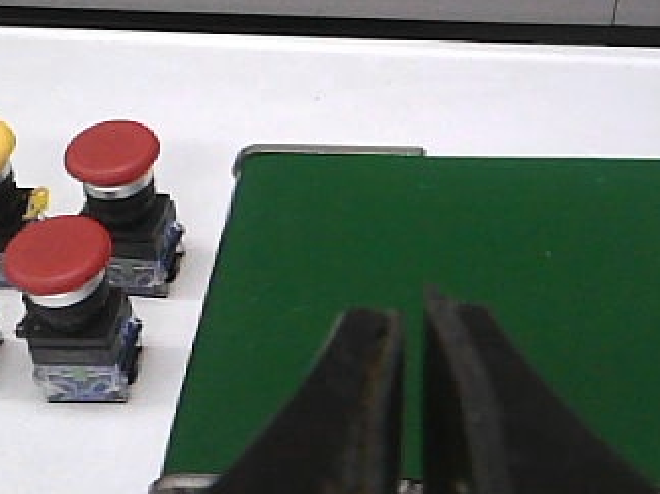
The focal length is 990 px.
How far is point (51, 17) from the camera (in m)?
0.621
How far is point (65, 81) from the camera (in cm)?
56.8
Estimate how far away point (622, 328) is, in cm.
34.4
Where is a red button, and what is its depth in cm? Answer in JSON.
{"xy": [57, 256], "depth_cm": 36.2}
